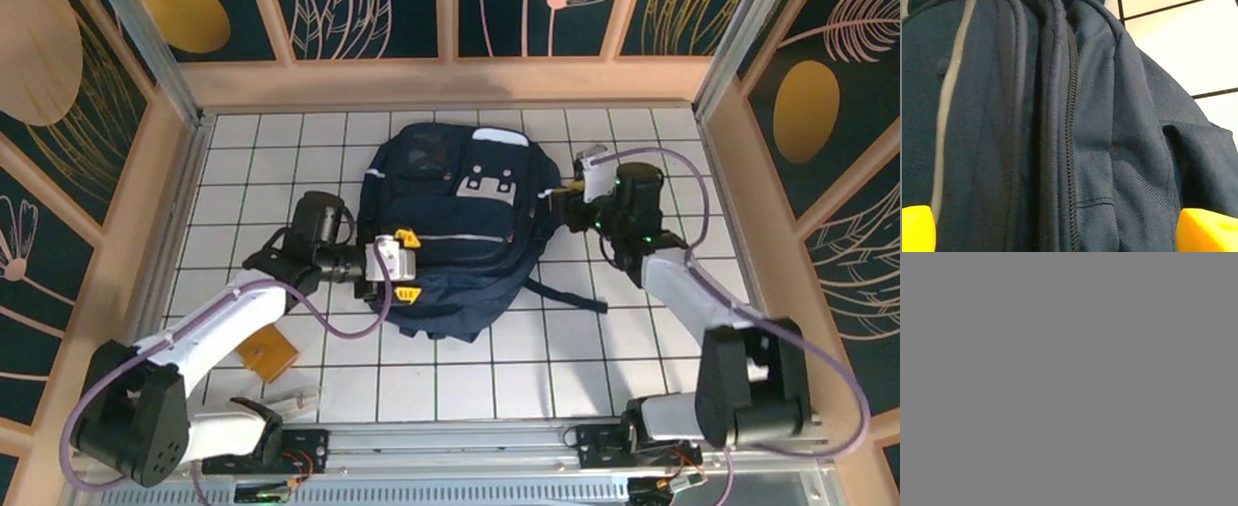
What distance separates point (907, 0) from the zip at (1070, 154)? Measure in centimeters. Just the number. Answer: 28.6
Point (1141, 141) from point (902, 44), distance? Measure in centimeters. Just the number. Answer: 18.1
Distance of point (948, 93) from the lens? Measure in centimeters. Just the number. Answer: 17.5
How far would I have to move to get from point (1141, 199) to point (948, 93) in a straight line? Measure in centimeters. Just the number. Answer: 11.2
